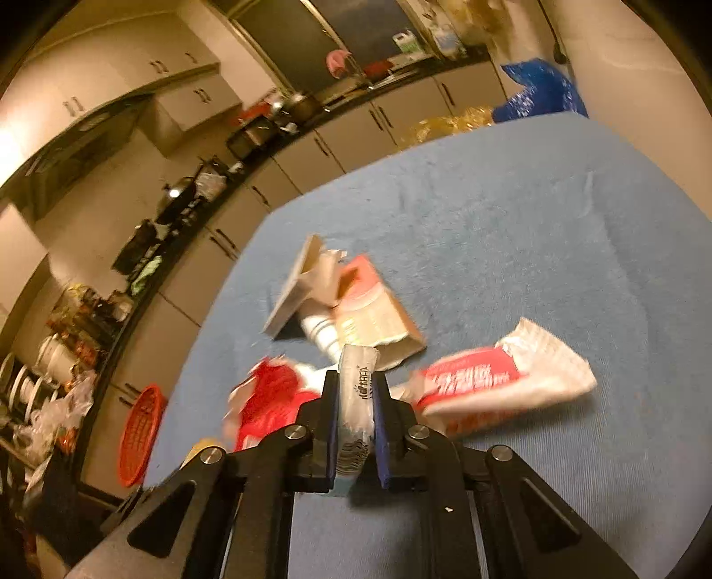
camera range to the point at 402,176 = 37cm
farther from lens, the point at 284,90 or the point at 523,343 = the point at 284,90
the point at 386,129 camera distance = 125cm
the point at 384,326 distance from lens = 19cm
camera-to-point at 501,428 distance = 12cm
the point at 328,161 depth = 148cm
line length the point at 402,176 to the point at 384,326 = 28cm
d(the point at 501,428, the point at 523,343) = 5cm
